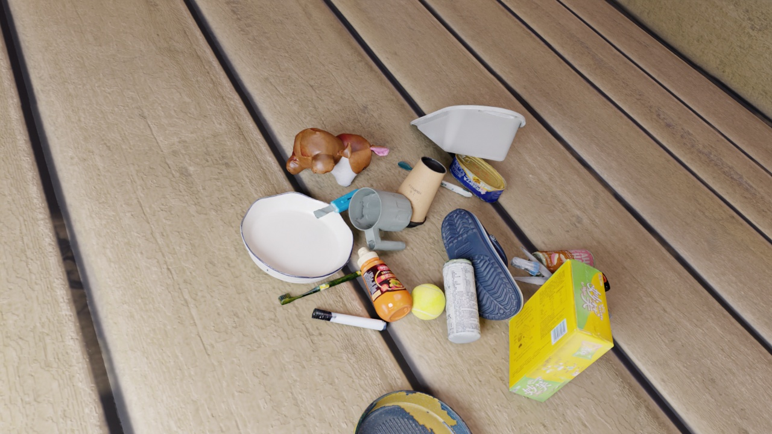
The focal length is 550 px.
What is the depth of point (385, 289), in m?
0.963
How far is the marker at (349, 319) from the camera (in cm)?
94.8
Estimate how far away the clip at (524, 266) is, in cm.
110.6
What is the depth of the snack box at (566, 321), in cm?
95.1
